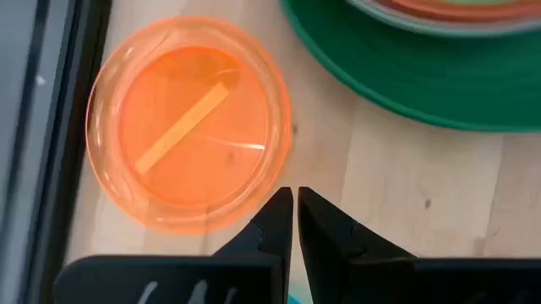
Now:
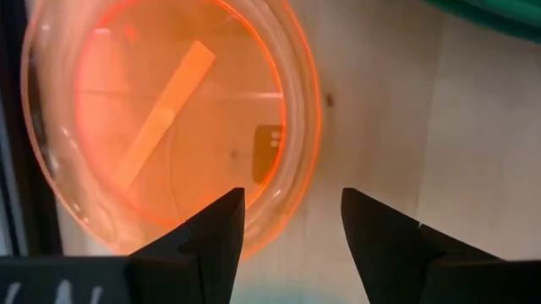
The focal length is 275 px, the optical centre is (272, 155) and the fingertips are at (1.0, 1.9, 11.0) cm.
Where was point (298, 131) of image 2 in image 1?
[273, 146]
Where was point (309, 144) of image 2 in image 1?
[279, 155]
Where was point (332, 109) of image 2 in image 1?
[295, 135]
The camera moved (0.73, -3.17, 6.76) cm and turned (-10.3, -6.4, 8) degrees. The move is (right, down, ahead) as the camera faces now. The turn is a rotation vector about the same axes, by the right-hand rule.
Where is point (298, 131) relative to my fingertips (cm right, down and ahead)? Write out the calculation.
Match in image 1: (273, 146)
Lens distortion: small
With the camera's turn undone = (273, 146) rotated by (10.3, 6.4, -8) degrees = (299, 93)
Parallax in y = 93 − 131 = -38 px
Pixels from centre = 93 − 155 = -62 px
Depth = (focal length × move down − pixels from centre × move ahead) ÷ parallax = (275 × (-3.17) − (-62) × 6.76) ÷ (-38) = (-871.75 − (-419.12)) ÷ (-38) = -452.63 ÷ (-38) = 11.9 cm
Right of the camera = (x − centre x) × depth ÷ focal length = (298 − 272) × 11.9 ÷ 275 = 1.1 cm
Down from the camera = (y − centre y) × depth ÷ focal length = (131 − 155) × 11.9 ÷ 275 = -1.0 cm
From the fingertips = (right, down, depth) − fingertips = (1.1, -1.0, 11.9) − (1.0, 1.9, 11.0) = (0.1, -2.9, 0.9) cm
Would closing now pinch that exact spot? no
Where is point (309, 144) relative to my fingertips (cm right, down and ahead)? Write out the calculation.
Match in image 1: (279, 155)
Lens distortion: small
With the camera's turn undone = (279, 155) rotated by (10.3, 6.4, -8) degrees = (307, 102)
Parallax in y = 102 − 144 = -42 px
Pixels from centre = 102 − 155 = -53 px
Depth = (focal length × move down − pixels from centre × move ahead) ÷ parallax = (275 × (-3.17) − (-53) × 6.76) ÷ (-42) = (-871.75 − (-358.28)) ÷ (-42) = -513.47 ÷ (-42) = 12.2 cm
Right of the camera = (x − centre x) × depth ÷ focal length = (309 − 272) × 12.2 ÷ 275 = 1.6 cm
Down from the camera = (y − centre y) × depth ÷ focal length = (144 − 155) × 12.2 ÷ 275 = -0.5 cm
From the fingertips = (right, down, depth) − fingertips = (1.6, -0.5, 12.2) − (1.0, 1.9, 11.0) = (0.6, -2.4, 1.2) cm
Would closing now pinch that exact spot? no
